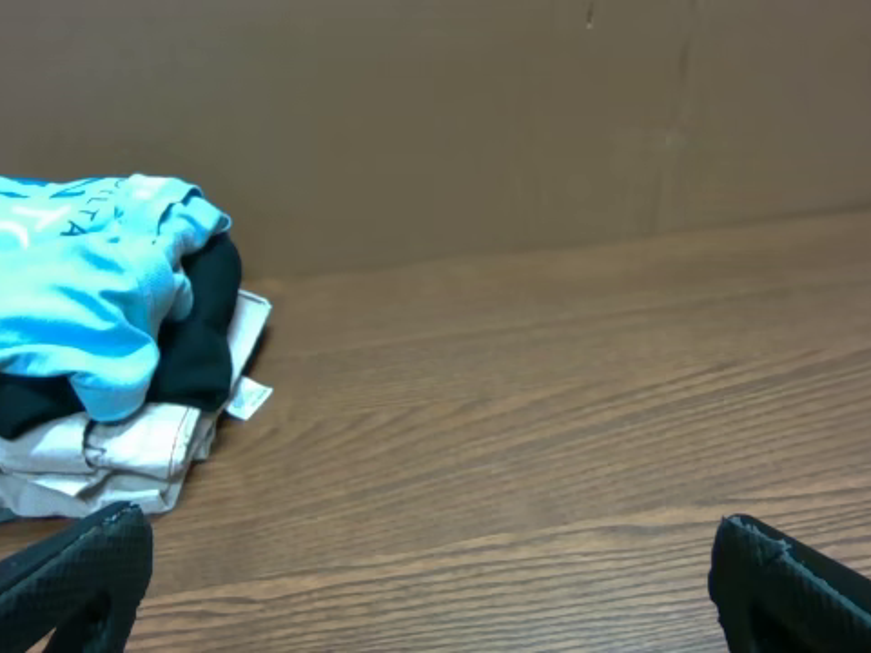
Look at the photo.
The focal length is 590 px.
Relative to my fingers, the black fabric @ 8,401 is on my left.
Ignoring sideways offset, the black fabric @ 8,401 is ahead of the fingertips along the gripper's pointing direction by 16.7 cm.
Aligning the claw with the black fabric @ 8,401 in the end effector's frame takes 20.7 cm left and 8.4 cm down.
